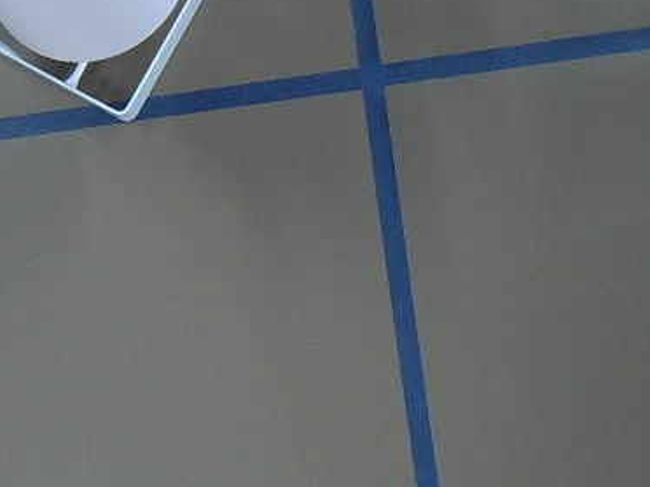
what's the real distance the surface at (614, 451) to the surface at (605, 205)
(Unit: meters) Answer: about 0.111 m
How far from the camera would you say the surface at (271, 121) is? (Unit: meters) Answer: about 0.373 m
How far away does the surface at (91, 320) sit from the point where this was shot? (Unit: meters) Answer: about 0.367 m
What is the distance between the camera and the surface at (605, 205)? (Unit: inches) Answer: about 14.6 in
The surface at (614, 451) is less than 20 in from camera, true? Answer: yes
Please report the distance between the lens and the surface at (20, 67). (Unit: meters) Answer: about 0.374 m
